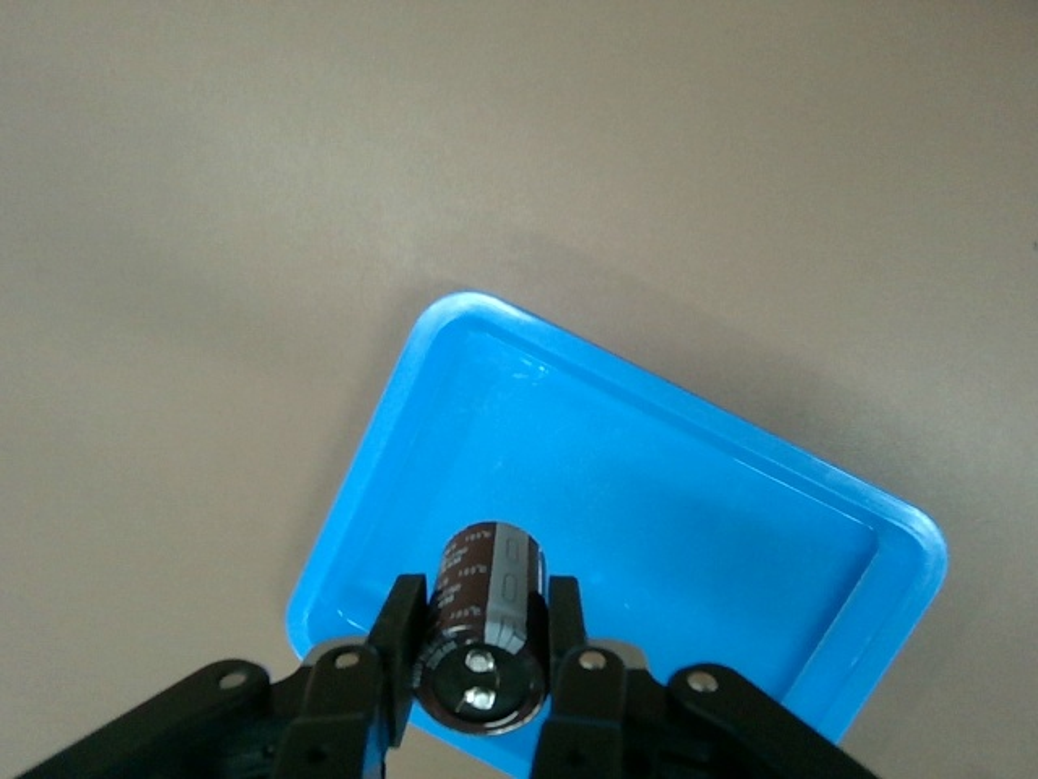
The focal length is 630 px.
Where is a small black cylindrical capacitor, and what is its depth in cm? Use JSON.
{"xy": [480, 672], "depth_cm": 13.6}
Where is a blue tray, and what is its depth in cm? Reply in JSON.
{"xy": [719, 544], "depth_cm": 39.0}
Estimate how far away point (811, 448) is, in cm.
37.8
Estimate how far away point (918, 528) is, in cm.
34.6
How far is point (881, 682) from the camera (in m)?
0.396
